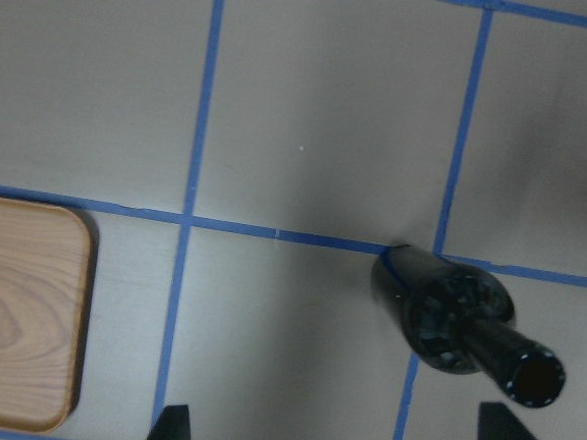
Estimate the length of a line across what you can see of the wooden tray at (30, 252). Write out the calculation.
Physical size ≈ 22.6 cm
Edges: (30, 203), (30, 431)
Size in pixels = 431 - 203 = 228 px
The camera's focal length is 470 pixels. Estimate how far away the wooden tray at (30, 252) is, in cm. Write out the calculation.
Depth = focal length * physical size / size in pixels = 470 * 22.6 / 228 = 46.6 cm
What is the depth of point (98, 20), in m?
0.42
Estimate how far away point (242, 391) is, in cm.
46.7
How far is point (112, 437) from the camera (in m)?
0.47
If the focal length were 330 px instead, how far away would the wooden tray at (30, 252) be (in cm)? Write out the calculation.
Depth = focal length * physical size / size in pixels = 330 * 22.6 / 228 = 32.7 cm
